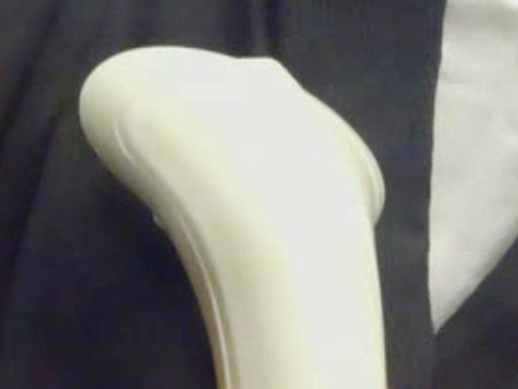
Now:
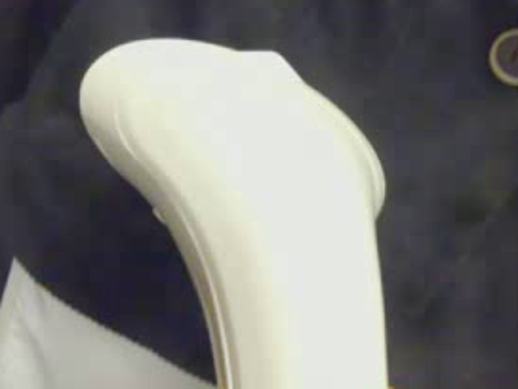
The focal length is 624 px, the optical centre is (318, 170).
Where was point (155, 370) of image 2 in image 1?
out of view
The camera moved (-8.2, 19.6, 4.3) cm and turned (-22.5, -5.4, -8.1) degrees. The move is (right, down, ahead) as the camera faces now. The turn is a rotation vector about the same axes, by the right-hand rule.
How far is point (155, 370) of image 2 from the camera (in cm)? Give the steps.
Same point in image 1: out of view, so can't triangulate
Depth ≈ 25.1 cm
